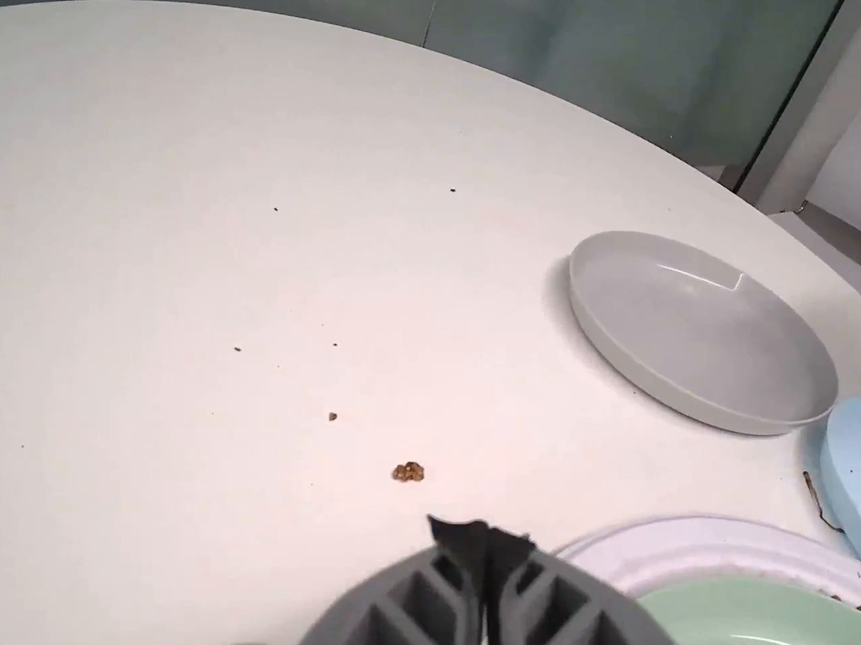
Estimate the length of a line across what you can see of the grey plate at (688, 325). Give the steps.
Physical size ≈ 18.2 cm
Edges: (569, 270), (834, 403)
Size in the image = √((834 − 569)² + (403 − 270)²) = 297 px
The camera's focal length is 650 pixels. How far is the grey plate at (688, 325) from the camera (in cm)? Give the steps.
Distance = focal length × physical size ÷ size in the image = 650 × 18.2 ÷ 297 = 39.8 cm
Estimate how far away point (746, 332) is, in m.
0.447
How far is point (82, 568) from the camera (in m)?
0.189
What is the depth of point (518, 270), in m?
0.412
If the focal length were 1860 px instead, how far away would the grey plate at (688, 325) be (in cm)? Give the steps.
Distance = focal length × physical size ÷ size in the image = 1860 × 18.2 ÷ 297 = 114.0 cm
